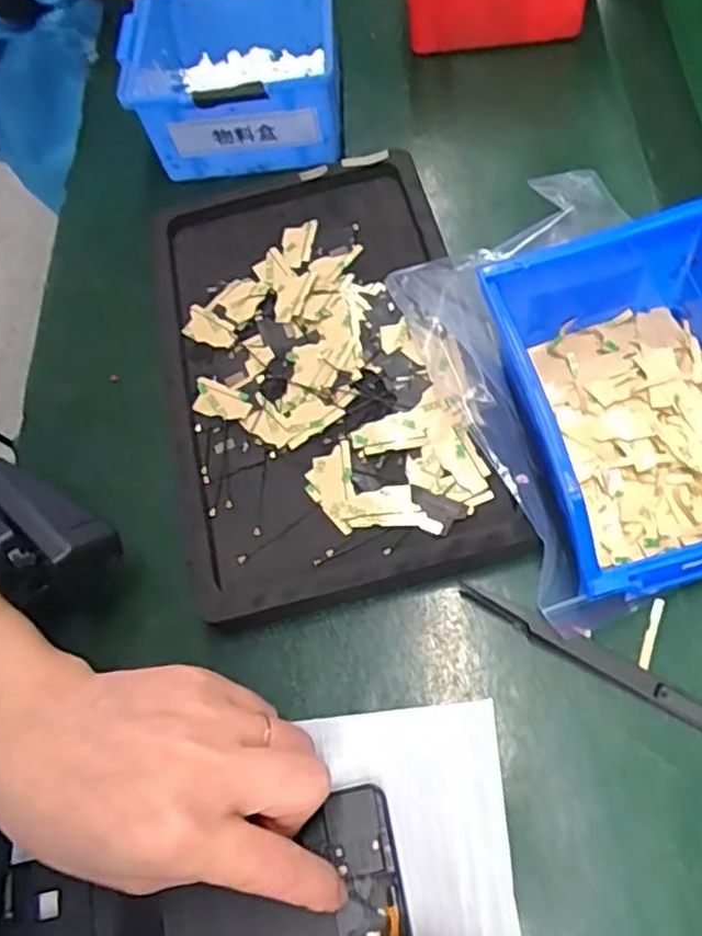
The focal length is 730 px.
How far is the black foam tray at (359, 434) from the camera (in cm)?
38.6
